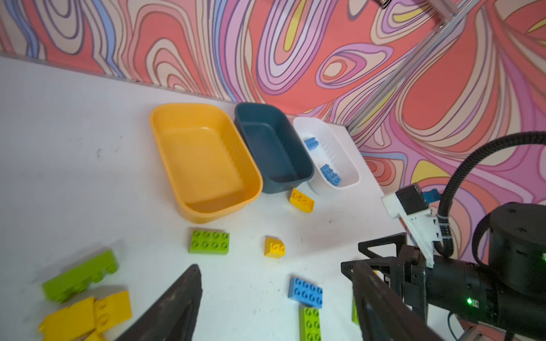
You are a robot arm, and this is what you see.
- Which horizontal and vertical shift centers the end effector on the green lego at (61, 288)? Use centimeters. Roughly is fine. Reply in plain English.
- Move 24 centimetres to the left and 13 centimetres down.
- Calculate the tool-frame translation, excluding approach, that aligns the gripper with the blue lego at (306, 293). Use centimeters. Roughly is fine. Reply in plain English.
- To line the gripper up with the blue lego at (306, 293) in its own frame, it should move 6 centimetres to the right and 26 centimetres down.
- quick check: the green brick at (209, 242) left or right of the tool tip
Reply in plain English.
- Left, I think.
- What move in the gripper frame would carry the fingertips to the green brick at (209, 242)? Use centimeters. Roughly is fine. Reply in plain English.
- In the end effector's own frame, reaching the green brick at (209, 242) takes a move of 11 centimetres to the left, 17 centimetres down and 18 centimetres forward.
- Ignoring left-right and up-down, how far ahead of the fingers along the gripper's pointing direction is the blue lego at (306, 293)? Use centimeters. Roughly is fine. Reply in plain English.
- Roughly 16 centimetres ahead of the tips.
